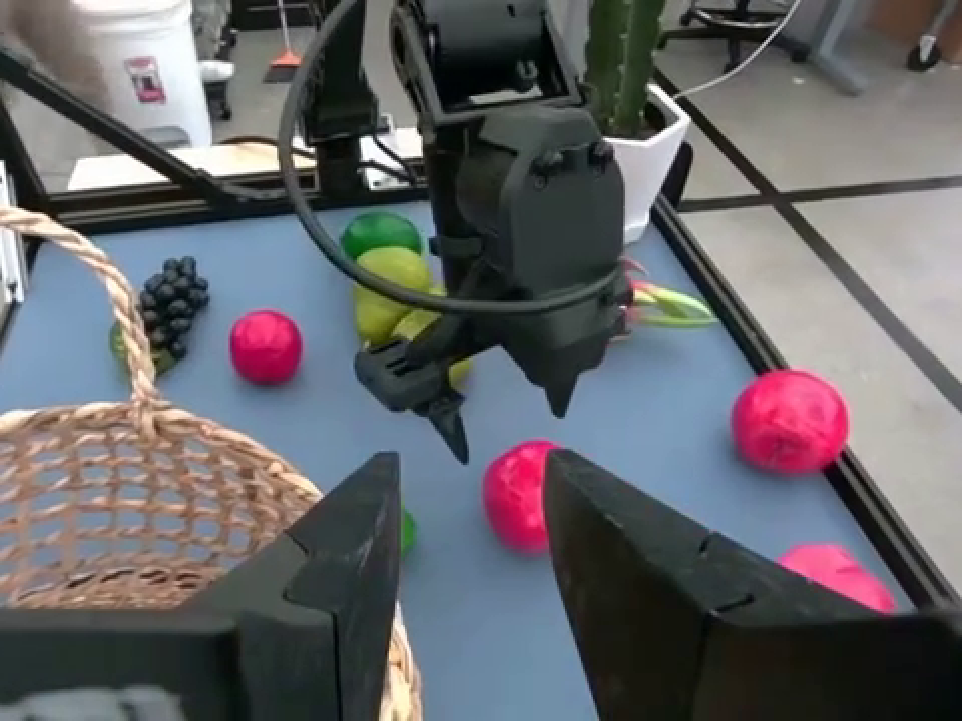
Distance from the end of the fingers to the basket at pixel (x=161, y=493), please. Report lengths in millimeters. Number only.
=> 362
